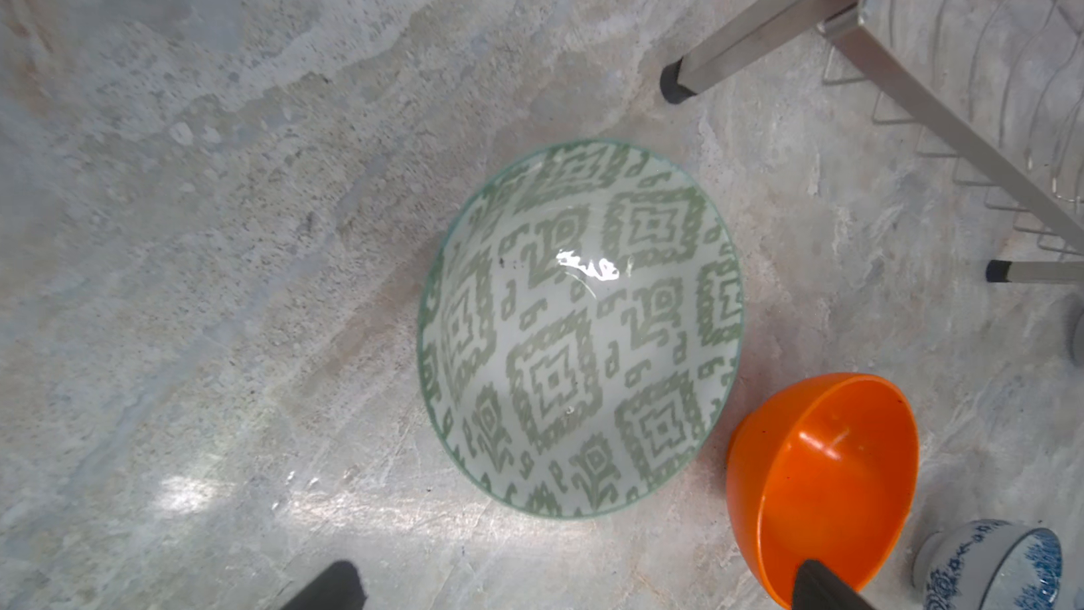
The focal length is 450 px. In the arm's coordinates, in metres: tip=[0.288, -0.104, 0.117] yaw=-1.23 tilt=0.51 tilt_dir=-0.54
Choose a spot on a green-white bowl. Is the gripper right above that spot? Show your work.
Green-white bowl: at (581, 333)
Where the gripper would land: (502, 468)
Error right in the picture ≈ 0.050 m
Error up in the picture ≈ 0.032 m
Picture right, in the arm's axes = (cos(yaw), sin(yaw)) = (cos(-1.23), sin(-1.23)) = (0.334, -0.942)
Picture up, in the arm's axes = (-sin(yaw), cos(yaw)) = (0.942, 0.334)
Move = error right × picture right + error up × picture up = 0.050 × (0.334, -0.942) + 0.032 × (0.942, 0.334) = (0.047, -0.036) m
Target = tip + move = (0.288, -0.104) + (0.047, -0.036) = (0.335, -0.140) m
Distance to move = √(0.047² + (-0.036)²) = 0.059 m
Lined up (within 0.02 m)? 0.059 ≥ 0.02, so no
